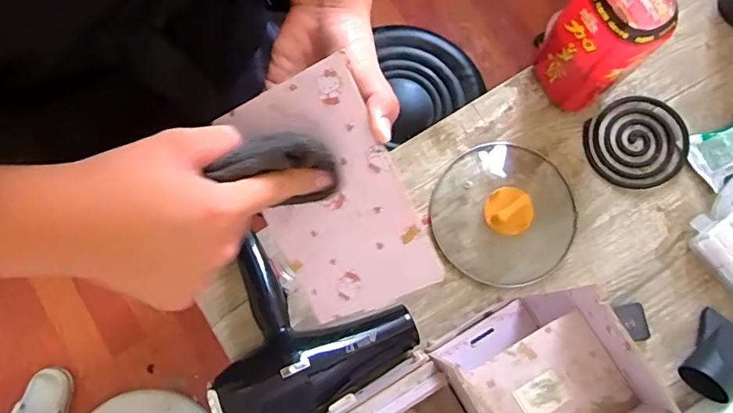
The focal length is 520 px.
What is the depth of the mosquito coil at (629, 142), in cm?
59.4
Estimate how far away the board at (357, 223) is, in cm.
33.9
